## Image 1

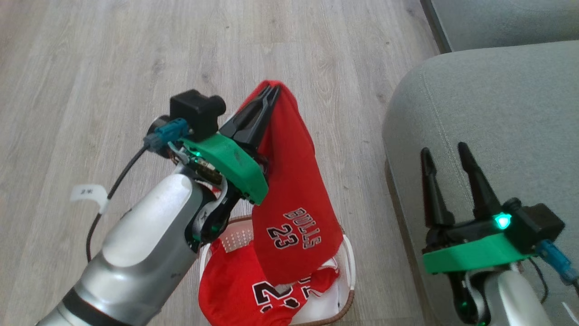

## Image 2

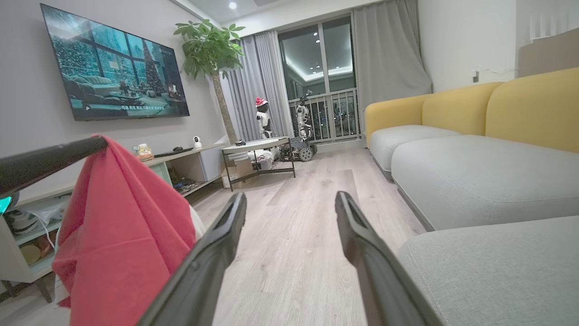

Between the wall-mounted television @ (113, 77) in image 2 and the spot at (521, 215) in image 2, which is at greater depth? The wall-mounted television @ (113, 77) in image 2
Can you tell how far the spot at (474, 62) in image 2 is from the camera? 2.09 meters
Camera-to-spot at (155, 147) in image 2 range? 2.18 meters
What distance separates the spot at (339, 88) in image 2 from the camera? 3.99 meters
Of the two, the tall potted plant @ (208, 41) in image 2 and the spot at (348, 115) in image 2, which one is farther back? The spot at (348, 115) in image 2
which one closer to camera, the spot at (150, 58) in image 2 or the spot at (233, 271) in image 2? The spot at (233, 271) in image 2
